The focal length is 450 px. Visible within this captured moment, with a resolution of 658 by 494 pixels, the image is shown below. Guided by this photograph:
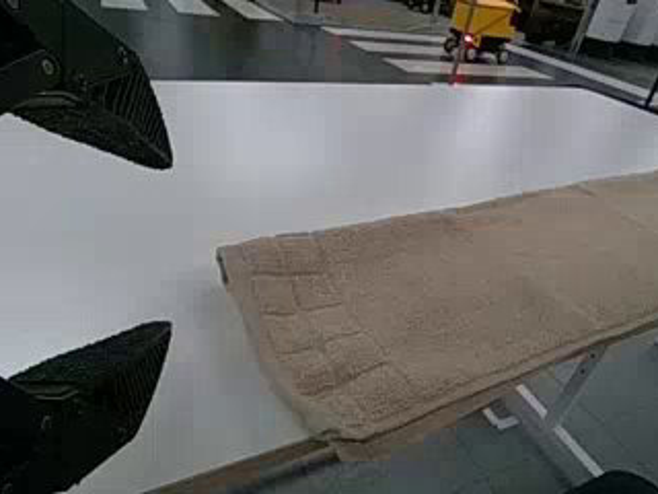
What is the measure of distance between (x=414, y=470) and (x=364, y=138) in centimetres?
82.2

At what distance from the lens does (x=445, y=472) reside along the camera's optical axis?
3.397ft

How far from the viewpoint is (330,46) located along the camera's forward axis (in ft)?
17.508

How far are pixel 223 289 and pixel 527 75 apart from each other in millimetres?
6314

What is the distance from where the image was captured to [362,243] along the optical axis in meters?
0.353

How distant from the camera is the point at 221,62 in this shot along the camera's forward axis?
4.035m

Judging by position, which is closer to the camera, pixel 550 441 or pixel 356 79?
pixel 550 441

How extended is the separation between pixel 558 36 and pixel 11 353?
32.633 ft

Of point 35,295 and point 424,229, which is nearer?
point 35,295

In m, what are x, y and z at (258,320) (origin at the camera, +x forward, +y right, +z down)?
(0.269, -0.043, 0.044)

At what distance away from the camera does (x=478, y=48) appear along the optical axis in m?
5.843

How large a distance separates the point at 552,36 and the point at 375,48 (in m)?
4.681

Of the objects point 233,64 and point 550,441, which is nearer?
point 550,441

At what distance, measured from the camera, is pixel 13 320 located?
247mm

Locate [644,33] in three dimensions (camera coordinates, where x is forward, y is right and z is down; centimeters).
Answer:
(770.4, 557.8, -376.4)

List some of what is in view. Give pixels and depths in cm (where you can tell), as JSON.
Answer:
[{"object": "woven band", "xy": [293, 307]}, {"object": "brown terry towel", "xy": [513, 268], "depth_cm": 35.4}]

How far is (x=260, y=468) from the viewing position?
208 millimetres

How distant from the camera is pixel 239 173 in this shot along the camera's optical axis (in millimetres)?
431
